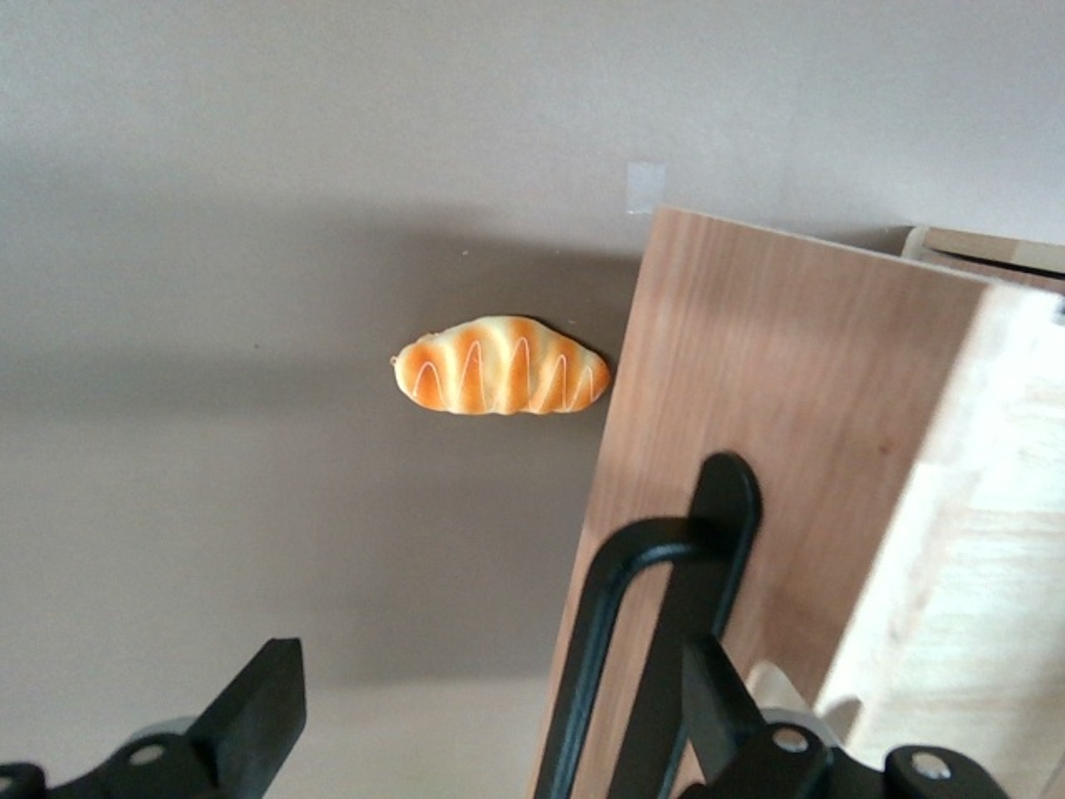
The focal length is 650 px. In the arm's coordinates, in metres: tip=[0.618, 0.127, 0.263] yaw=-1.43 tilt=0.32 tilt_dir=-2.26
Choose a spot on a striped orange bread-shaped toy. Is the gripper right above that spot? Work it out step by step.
Striped orange bread-shaped toy: at (503, 367)
Spot straight below the gripper: (424, 342)
Error right in the picture ≈ 0.045 m
Error up in the picture ≈ -0.013 m
Picture right, in the arm's axes = (cos(yaw), sin(yaw)) = (cos(-1.43), sin(-1.43)) = (0.140, -0.990)
Picture up, in the arm's axes = (-sin(yaw), cos(yaw)) = (0.990, 0.140)
Move = error right · picture right + error up · picture up = 0.045 · (0.140, -0.990) + (-0.013) · (0.990, 0.140) = (-0.007, -0.046) m
Goal = tip + move = (0.618, 0.127) + (-0.007, -0.046) = (0.611, 0.081) m
Distance to move = √((-0.007)² + (-0.046)²) = 0.047 m
Lined up (within 0.02 m)? 0.047 ≥ 0.02, so no
